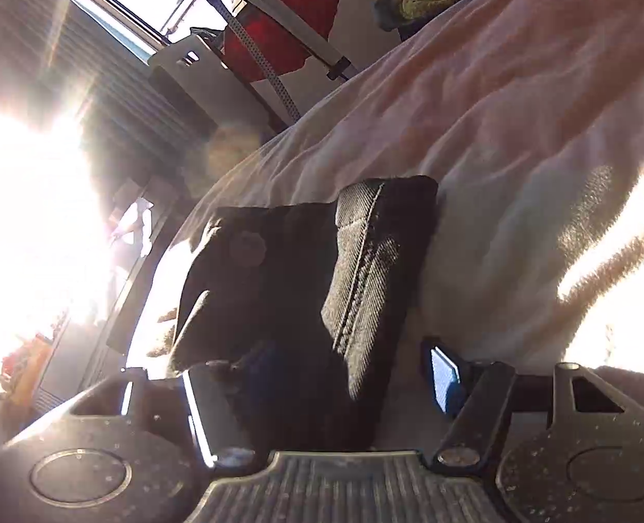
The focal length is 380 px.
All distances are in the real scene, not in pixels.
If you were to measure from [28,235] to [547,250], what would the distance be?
5.830ft

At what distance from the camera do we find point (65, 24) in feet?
3.909

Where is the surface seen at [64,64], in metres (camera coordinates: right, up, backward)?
(-1.237, 0.914, -1.339)

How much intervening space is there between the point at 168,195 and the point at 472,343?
1.706 metres

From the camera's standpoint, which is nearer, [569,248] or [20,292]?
[569,248]

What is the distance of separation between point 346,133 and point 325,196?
0.070 meters

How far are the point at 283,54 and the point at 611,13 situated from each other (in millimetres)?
985

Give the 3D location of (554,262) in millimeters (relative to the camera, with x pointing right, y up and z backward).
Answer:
(99, -1, -143)

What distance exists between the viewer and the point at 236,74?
3.365 feet

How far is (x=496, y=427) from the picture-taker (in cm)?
6.0

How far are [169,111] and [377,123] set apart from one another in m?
1.506

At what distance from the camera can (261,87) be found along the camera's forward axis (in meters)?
1.116

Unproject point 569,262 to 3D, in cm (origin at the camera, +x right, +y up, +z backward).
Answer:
(10.3, -0.1, -13.7)

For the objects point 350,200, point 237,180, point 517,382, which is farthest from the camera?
point 237,180

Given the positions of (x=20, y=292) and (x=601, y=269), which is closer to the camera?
(x=601, y=269)

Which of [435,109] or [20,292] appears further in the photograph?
[20,292]

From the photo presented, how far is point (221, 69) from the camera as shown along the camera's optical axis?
95.4 centimetres

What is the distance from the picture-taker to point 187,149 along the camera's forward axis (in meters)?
1.650

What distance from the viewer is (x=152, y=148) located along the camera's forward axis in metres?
1.652

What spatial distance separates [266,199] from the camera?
0.373m

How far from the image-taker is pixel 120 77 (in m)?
1.399

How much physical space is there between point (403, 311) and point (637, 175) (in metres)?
0.130

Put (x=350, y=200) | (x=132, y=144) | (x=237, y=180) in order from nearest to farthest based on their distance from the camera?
(x=350, y=200), (x=237, y=180), (x=132, y=144)
